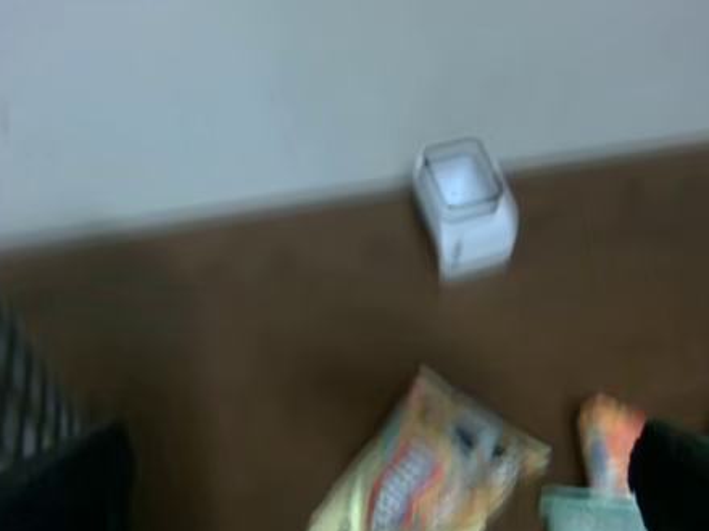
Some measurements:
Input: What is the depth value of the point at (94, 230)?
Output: 67.7 centimetres.
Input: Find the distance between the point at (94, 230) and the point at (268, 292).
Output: 26.1 centimetres.
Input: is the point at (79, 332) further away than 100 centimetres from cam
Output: No.
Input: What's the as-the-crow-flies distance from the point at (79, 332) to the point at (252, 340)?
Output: 19.2 centimetres.
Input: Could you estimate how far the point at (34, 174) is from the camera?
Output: 60.7 centimetres.
